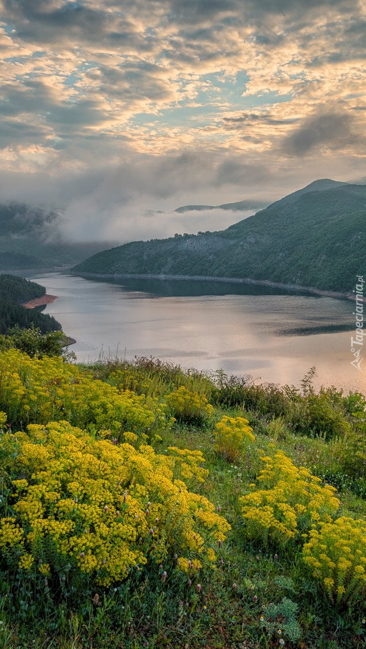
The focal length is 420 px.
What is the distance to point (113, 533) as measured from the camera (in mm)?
3121

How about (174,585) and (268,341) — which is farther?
(268,341)

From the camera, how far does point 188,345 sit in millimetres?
49062

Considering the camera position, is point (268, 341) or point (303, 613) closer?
point (303, 613)

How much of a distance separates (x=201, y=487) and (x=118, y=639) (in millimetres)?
2492

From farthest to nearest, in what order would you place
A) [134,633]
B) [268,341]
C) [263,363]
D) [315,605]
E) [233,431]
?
[268,341] → [263,363] → [233,431] → [315,605] → [134,633]

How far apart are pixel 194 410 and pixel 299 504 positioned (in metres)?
4.56

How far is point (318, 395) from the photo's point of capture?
13.6m

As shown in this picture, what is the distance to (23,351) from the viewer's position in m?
14.4

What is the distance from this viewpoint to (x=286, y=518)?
430 cm

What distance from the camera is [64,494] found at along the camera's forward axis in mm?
3354

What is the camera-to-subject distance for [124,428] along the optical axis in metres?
6.09

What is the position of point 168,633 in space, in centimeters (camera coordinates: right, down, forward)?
(-10, 230, 314)

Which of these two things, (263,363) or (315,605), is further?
(263,363)

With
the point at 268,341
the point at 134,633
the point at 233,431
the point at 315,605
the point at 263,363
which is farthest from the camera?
the point at 268,341

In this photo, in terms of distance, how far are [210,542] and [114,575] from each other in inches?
43.5

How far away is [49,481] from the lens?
3.29 metres

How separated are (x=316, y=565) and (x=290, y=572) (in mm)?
449

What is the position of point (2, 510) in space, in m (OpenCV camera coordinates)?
(-1.45, 1.50, 3.42)

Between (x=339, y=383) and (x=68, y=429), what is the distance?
32.2 m

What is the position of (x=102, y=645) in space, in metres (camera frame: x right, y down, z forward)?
(-0.56, 2.23, 2.94)

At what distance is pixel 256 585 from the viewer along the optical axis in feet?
12.4

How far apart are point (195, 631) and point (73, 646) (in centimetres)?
91
